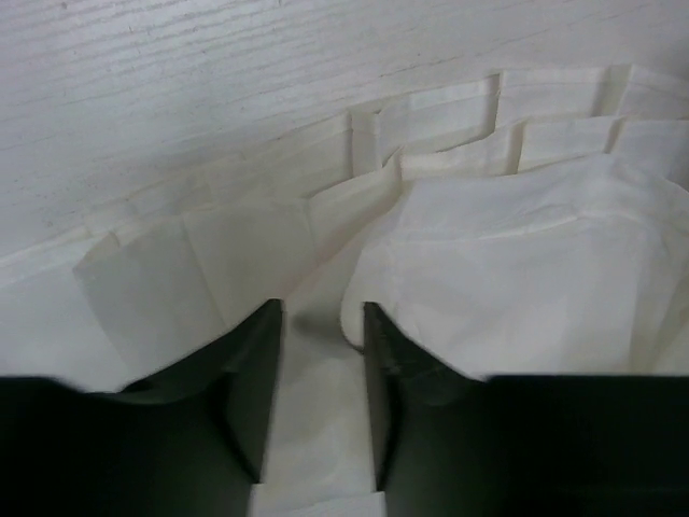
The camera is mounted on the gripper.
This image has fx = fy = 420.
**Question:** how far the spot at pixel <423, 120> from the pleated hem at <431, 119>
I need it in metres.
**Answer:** 0.004 metres

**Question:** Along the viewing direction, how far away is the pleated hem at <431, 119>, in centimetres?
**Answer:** 18.9 centimetres

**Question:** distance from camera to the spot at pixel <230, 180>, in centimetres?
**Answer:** 17.9 centimetres

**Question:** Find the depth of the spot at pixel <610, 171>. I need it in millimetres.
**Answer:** 207 millimetres

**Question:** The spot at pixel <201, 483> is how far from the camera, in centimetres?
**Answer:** 7.0 centimetres

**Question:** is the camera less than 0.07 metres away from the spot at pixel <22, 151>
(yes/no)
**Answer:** No

